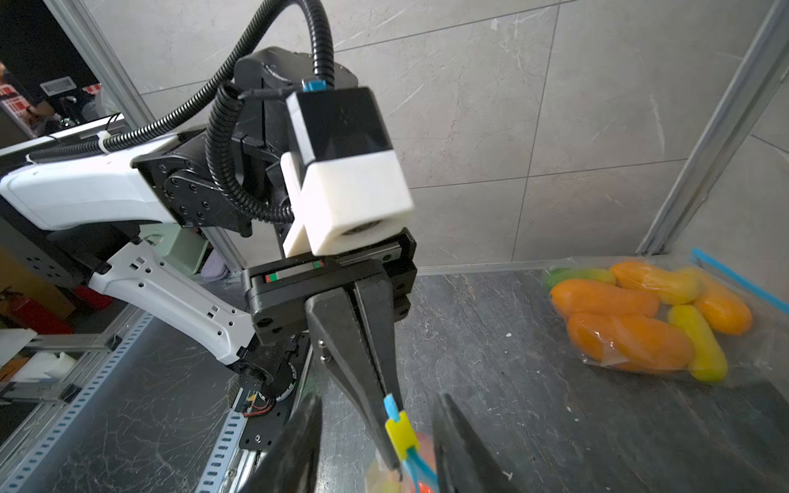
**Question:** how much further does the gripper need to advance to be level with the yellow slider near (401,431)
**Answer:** about 9 millimeters

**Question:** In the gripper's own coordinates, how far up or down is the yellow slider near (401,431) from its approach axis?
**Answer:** 29 millimeters down

